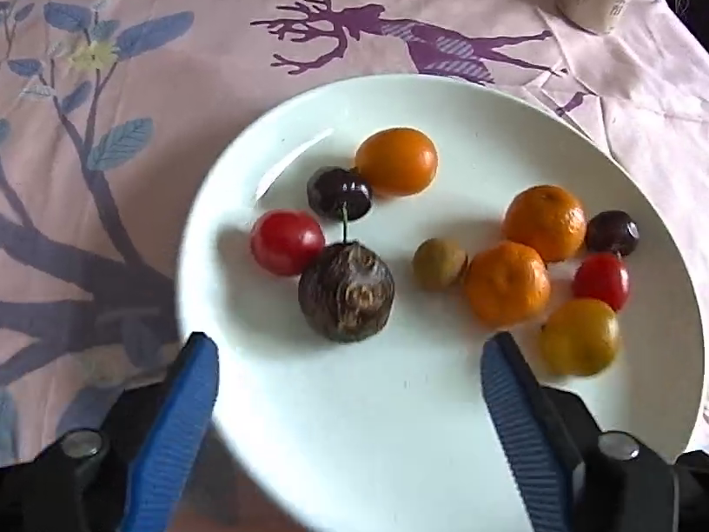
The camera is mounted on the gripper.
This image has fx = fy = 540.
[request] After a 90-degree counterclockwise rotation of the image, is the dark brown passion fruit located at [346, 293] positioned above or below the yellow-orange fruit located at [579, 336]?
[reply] Below.
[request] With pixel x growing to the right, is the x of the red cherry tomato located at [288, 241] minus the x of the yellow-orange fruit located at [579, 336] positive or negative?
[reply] Negative.
